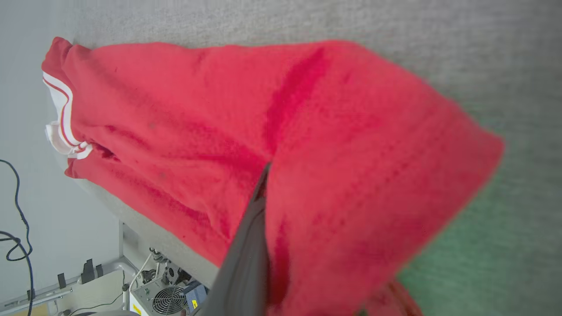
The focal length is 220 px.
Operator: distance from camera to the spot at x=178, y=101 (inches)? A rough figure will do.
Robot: 6 in.
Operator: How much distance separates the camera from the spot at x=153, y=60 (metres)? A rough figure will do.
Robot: 0.16 m.
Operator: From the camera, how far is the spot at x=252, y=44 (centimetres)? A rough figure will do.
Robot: 12 cm.
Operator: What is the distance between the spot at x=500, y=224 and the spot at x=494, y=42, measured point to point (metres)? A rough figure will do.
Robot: 0.06 m.
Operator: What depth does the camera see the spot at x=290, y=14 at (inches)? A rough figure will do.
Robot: 4 in.
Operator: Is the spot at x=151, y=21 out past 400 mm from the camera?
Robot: No.
